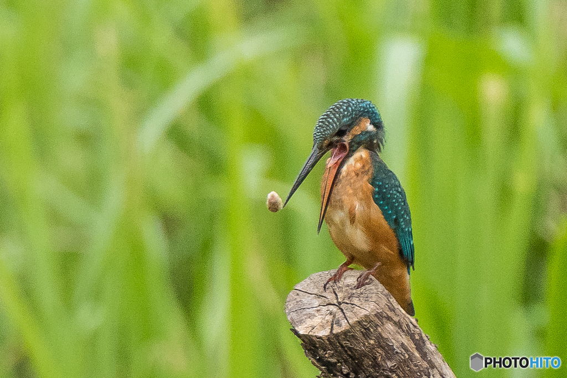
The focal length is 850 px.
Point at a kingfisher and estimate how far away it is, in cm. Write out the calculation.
Pixel: (361, 198)
Opposite edges: (334, 103), (409, 314)
Apparent size = sqrt((409 - 334)^2 + (314 - 103)^2) = 224 px
Real size: about 12.7 cm
Depth = focal length * real size / apparent size = 850 * 12.7 / 224 = 48.2 cm
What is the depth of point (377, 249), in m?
0.489
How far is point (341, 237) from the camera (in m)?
0.482
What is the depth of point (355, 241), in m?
0.483
